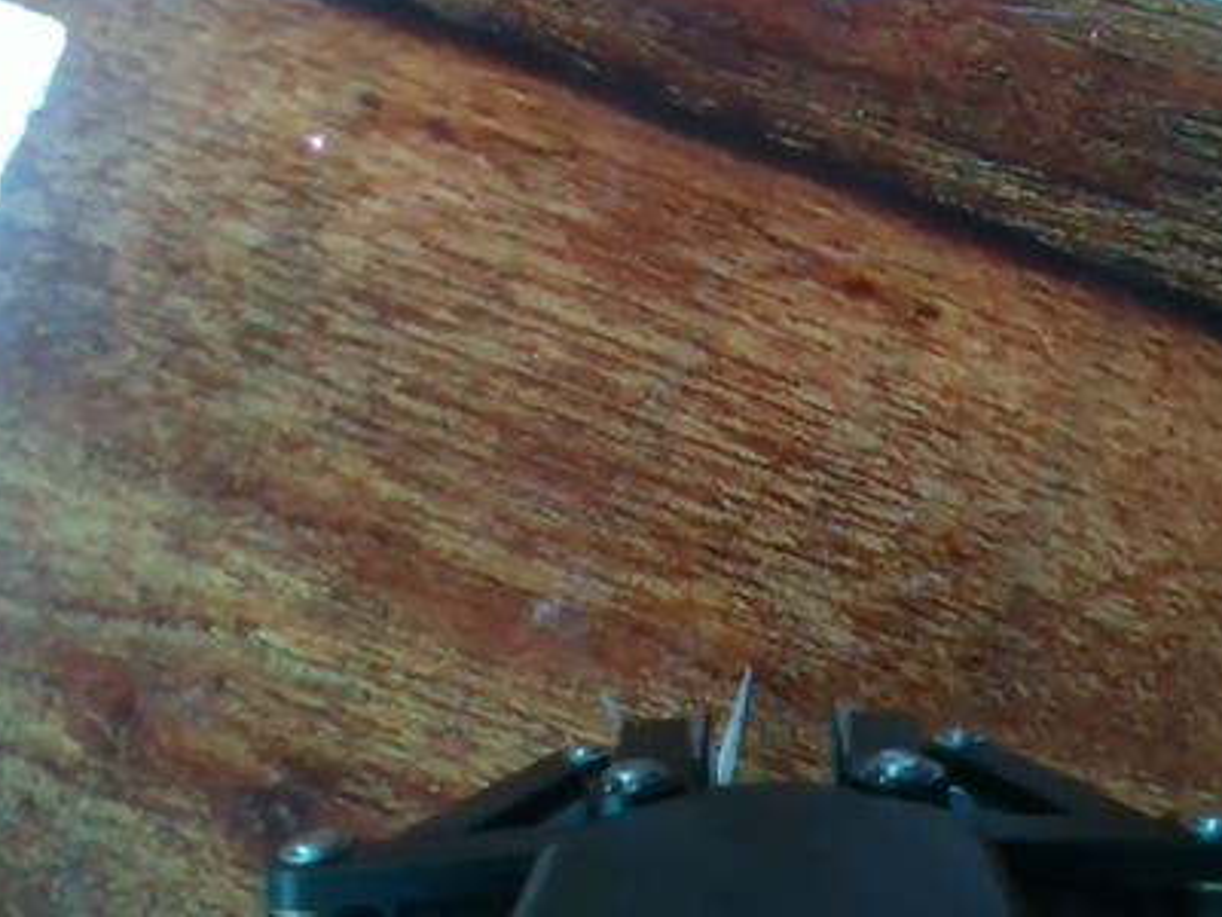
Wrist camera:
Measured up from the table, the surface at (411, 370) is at 0.0in.
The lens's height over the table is 10.9in.
